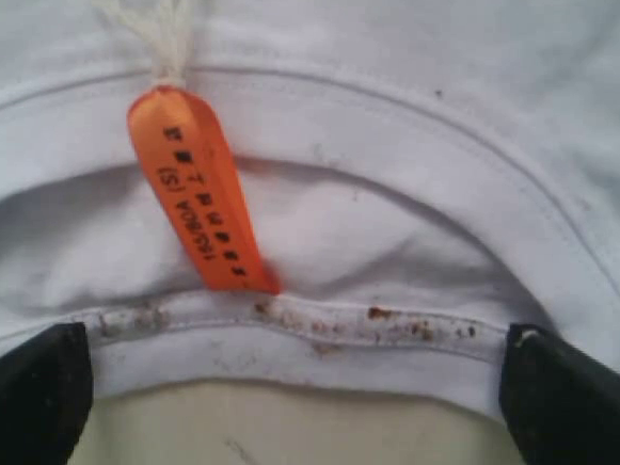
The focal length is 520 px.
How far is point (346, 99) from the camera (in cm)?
11.4
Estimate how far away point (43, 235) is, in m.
0.13
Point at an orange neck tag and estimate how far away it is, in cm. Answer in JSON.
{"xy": [195, 193], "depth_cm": 10.7}
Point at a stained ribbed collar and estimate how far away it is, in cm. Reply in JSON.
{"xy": [307, 331], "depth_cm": 12.9}
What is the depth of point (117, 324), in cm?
13.4
